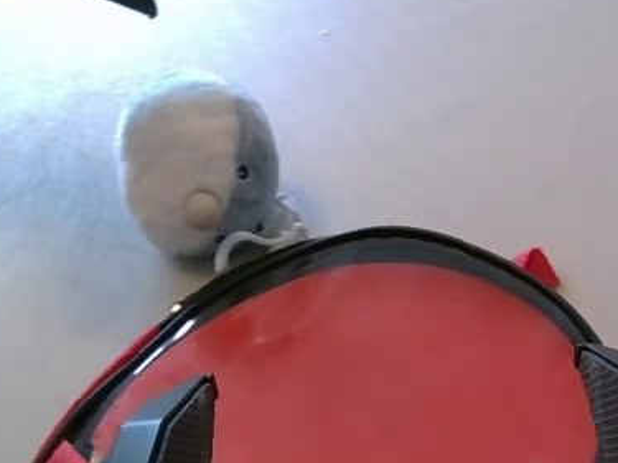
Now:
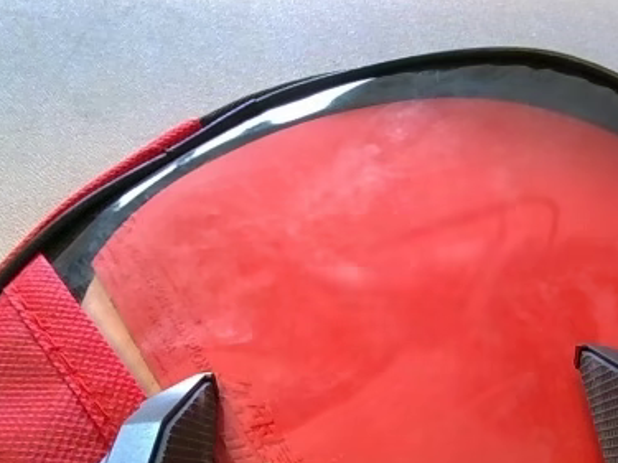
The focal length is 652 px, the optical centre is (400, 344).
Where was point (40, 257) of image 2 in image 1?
[64, 442]
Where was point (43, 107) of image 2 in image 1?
[58, 346]
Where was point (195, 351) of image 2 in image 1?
out of view
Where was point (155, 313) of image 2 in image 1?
hidden
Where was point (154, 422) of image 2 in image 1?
on the gripper
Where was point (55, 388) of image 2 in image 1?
out of view
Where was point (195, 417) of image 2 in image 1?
on the gripper
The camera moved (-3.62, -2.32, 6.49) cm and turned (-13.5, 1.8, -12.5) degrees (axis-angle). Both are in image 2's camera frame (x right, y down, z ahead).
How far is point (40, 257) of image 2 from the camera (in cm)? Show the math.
Same point in image 1: (64, 442)
Lens distortion: small
With the camera's turn undone = (64, 442) rotated by (13.5, -1.8, 12.5) degrees = (39, 210)
Disparity in y = 210 − 257 = -47 px
Pixels from centre = 210 − 344 = -134 px
Depth = (focal length × move down − pixels from centre × move ahead) / disparity = (652 × (-2.32) − (-134) × 6.49) / (-47) = (-1512.64 − (-869.66)) / (-47) = -642.98 / (-47) = 13.7 cm
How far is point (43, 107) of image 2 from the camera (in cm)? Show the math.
Same point in image 1: (58, 346)
Lens distortion: small
With the camera's turn undone = (58, 346) rotated by (13.5, -1.8, 12.5) degrees = (42, 107)
Disparity in x = 42 − 43 = -1 px, too small to triangulate
Depth by eye ≈ 17.3 cm
